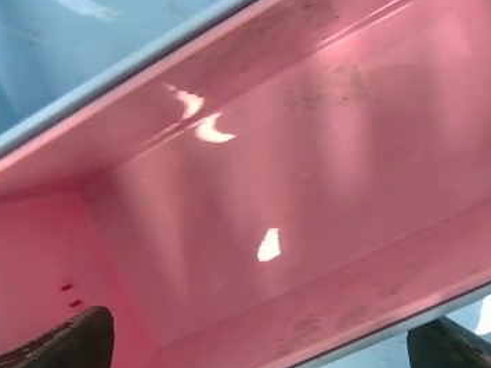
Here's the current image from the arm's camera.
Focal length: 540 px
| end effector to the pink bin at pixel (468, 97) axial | 6.7 cm |
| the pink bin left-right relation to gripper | Right |
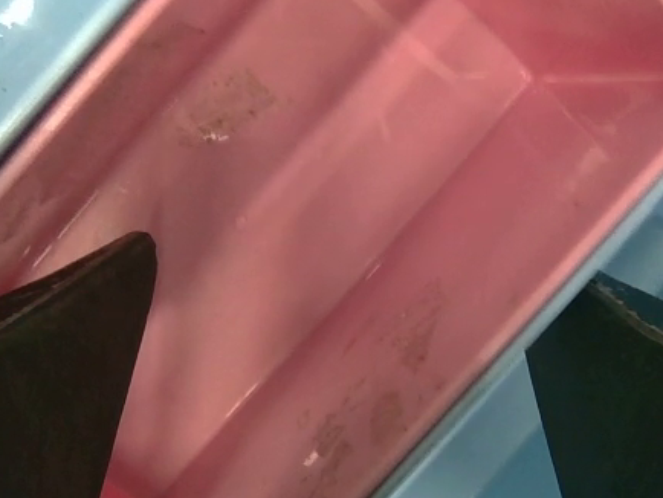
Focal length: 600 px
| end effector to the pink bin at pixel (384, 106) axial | 3.1 cm |
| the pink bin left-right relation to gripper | Right |
